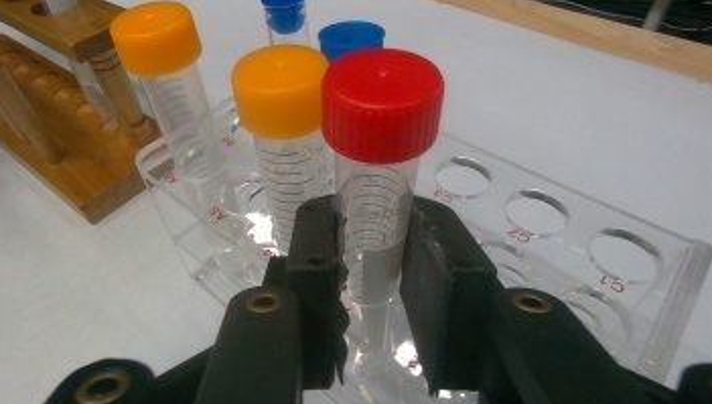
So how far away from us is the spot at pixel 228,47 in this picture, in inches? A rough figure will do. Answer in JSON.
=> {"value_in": 14}
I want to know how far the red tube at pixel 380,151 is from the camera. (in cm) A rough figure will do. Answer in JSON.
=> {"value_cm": 6}
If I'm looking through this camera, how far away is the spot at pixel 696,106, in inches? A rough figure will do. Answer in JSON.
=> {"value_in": 11}
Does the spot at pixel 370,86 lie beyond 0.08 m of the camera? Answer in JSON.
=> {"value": false}
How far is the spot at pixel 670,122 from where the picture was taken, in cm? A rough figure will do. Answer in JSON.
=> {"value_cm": 27}
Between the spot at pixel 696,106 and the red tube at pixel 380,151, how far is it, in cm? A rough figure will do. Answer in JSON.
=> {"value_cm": 30}
